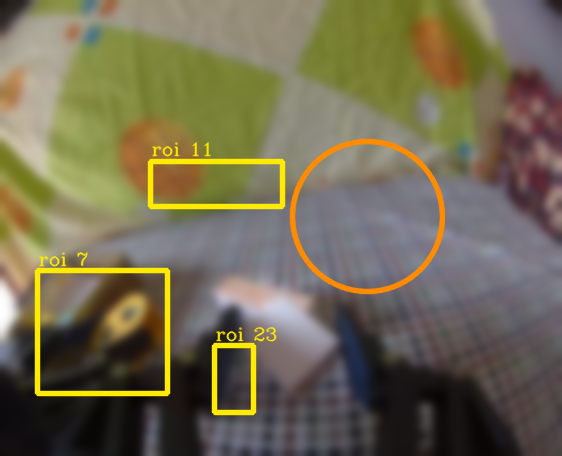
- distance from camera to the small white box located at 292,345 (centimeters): 9.1
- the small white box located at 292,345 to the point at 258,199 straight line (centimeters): 34.9
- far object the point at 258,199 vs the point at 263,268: point at 258,199
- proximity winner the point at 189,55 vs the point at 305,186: point at 189,55
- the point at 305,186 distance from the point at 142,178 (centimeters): 28.9
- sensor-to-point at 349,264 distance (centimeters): 23.7
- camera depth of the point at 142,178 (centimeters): 36.2
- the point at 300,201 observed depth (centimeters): 39.2
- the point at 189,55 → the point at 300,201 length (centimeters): 30.7
